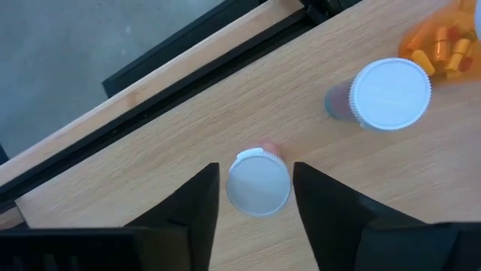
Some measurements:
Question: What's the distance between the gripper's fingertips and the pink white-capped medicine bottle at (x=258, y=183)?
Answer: 1.1 centimeters.

